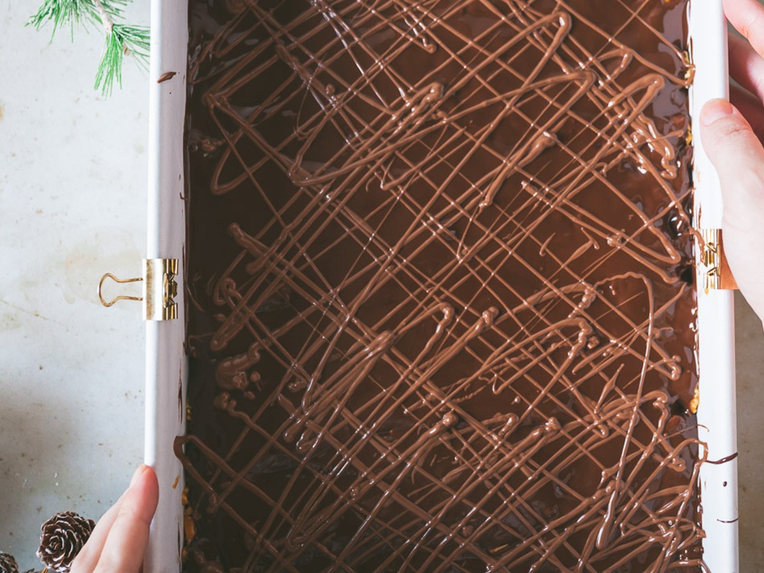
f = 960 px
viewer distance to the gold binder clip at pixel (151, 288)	0.40 m.
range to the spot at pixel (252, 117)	0.43 m.
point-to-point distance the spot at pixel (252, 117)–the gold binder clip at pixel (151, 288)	0.09 m.
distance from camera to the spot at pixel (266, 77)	0.44 m.
